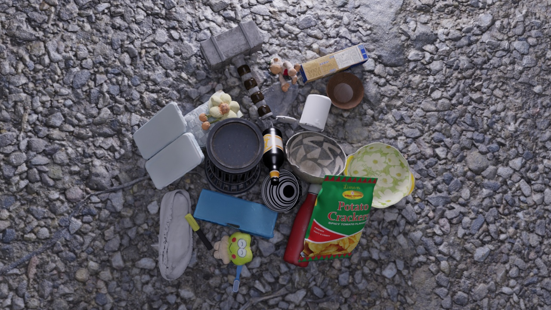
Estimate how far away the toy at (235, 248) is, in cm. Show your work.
Edges: (213, 253), (252, 253)
Physical span across the view ≈ 11.0 cm
Span in pixels = 252 − 213 = 39 px
Focal length ≈ 390 px
Depth = focal length × physical span ÷ span in pixels = 390 × 11.0 ÷ 39 = 110.0 cm
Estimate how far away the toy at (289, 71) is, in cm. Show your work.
Edges: (269, 69), (297, 78)
Physical span across the view ≈ 8.9 cm
Span in pixels = √((297 − 269)² + (78 − 69)²) = 29 px
Depth = focal length × physical span ÷ span in pixels = 390 × 8.9 ÷ 29 = 119.7 cm
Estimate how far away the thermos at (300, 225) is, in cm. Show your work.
Edges: (311, 183), (297, 266)
Physical span across the view ≈ 23.8 cm
Span in pixels = √((311 − 297)² + (266 − 183)²) = 84 px
Depth = focal length × physical span ÷ span in pixels = 390 × 23.8 ÷ 84 = 110.5 cm
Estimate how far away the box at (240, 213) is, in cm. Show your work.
Edges: (197, 202), (275, 225)
Physical span across the view ≈ 23.2 cm
Span in pixels = √((275 − 197)² + (225 − 202)²) = 81 px
Depth = focal length × physical span ÷ span in pixels = 390 × 23.2 ÷ 81 = 111.7 cm
